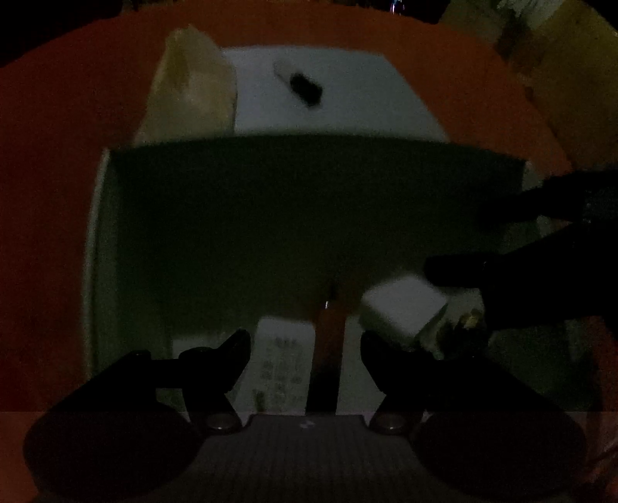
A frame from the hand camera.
Work out whether the surface at (437,46) or the surface at (156,61) is the more distant one. Return JSON. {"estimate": "surface at (437,46)"}
how far away is the surface at (351,356) from the camera in this shot
Measure in millimeters. Return JSON. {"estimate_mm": 239}
So how far away from us is the surface at (325,39) in this picture (millimeters)? Return JSON. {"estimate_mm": 427}
what is distance of the surface at (290,65) to the camera
Measure in millimeters. Return JSON. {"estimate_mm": 293}
Say how far the surface at (156,61) is from the surface at (325,39). Measure in millimeters. Return JSON. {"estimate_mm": 318}
From the camera, how far is the surface at (280,337) (millimeters)? Return JSON. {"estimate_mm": 229}
Estimate the distance from the camera to the surface at (199,128). Measure in millimeters. Return JSON. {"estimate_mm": 219}
what's the real distance the surface at (290,65) to the surface at (199,128)
Measure in millimeters. Return JSON. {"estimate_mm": 166}
